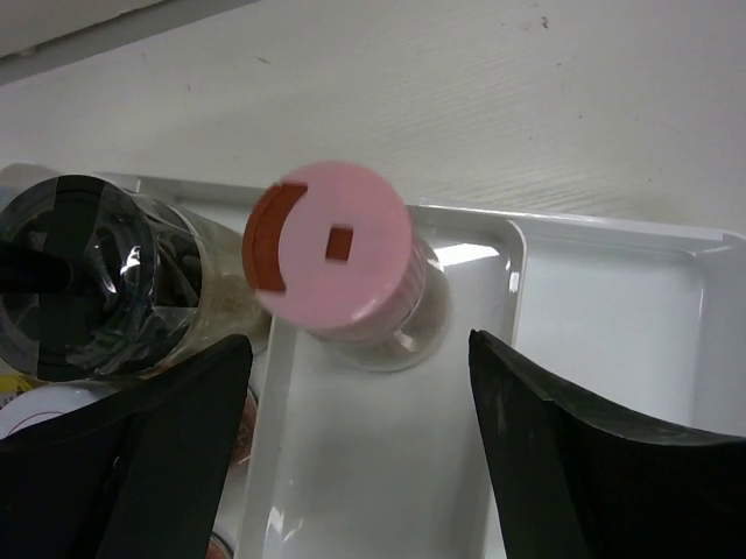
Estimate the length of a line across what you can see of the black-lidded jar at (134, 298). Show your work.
Physical span ≈ 5.3 cm
Edges: (134, 195), (134, 372)
Apparent span = 372 - 195 = 177 px
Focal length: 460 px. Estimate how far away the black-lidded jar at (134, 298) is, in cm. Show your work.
Distance = focal length · physical span / apparent span = 460 · 5.3 / 177 = 13.8 cm
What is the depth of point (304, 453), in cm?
22.9
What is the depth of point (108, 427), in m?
0.07
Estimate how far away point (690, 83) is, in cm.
22.3
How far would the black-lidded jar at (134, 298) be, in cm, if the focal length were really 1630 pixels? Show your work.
Distance = focal length · physical span / apparent span = 1630 · 5.3 / 177 = 48.8 cm
